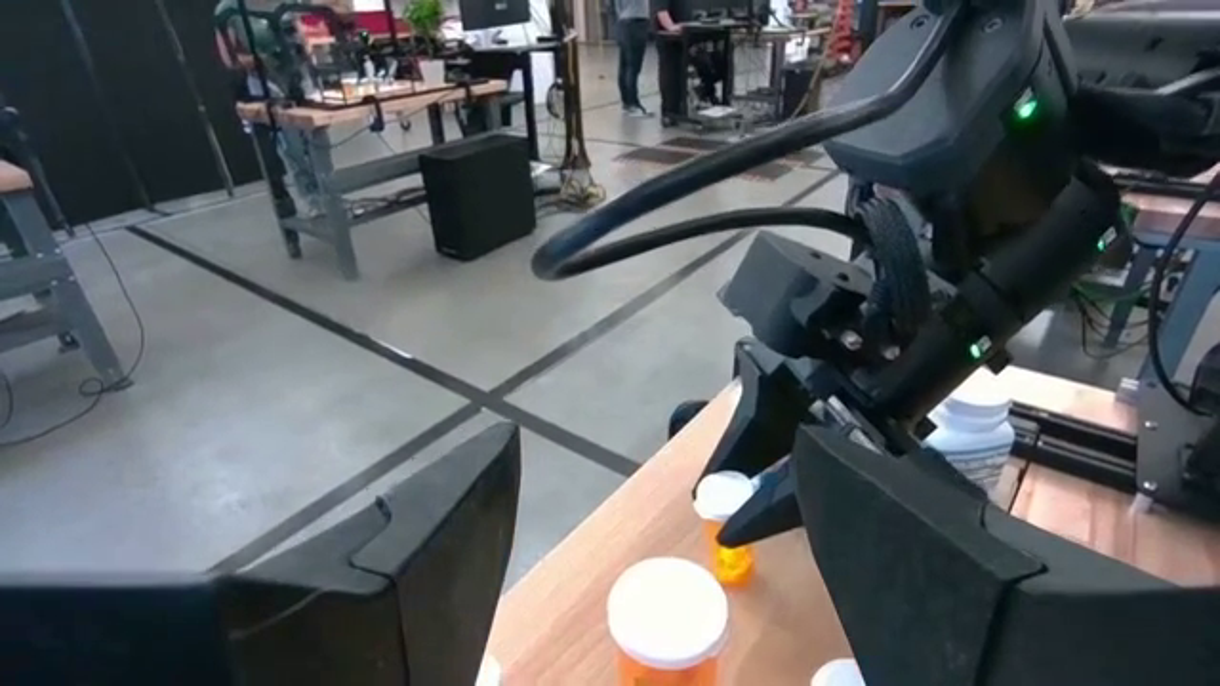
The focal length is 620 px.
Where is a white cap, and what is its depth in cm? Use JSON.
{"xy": [668, 603], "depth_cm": 23.3}
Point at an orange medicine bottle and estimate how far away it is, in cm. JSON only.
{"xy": [727, 486], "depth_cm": 29.8}
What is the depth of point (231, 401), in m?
2.250
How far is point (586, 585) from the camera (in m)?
0.321
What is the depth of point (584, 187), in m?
4.161
